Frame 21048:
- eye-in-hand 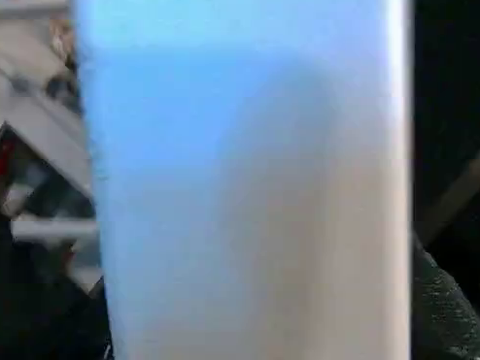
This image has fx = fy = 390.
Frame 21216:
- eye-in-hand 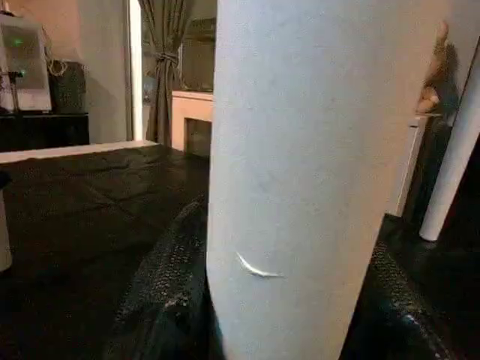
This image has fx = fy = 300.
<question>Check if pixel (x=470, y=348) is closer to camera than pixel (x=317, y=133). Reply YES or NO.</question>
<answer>NO</answer>
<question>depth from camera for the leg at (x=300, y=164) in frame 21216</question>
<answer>From where the picture was taken, the leg at (x=300, y=164) in frame 21216 is about 51 mm away.</answer>
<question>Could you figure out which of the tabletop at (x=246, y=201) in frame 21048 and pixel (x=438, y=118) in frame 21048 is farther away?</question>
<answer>Of the tabletop at (x=246, y=201) in frame 21048 and pixel (x=438, y=118) in frame 21048, the more remote from the camera is pixel (x=438, y=118) in frame 21048.</answer>
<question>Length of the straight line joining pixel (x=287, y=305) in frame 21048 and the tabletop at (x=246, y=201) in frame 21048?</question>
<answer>The actual distance between pixel (x=287, y=305) in frame 21048 and the tabletop at (x=246, y=201) in frame 21048 is close to 18 mm.</answer>
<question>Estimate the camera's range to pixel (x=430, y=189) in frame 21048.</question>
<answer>The distance from the camera to pixel (x=430, y=189) in frame 21048 comes out to 574 mm.</answer>
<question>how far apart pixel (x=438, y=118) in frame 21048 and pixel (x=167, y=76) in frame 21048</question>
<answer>distance from pixel (x=438, y=118) in frame 21048 to pixel (x=167, y=76) in frame 21048 is roughly 602 mm</answer>
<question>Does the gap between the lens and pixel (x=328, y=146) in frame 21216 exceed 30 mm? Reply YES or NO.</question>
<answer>YES</answer>
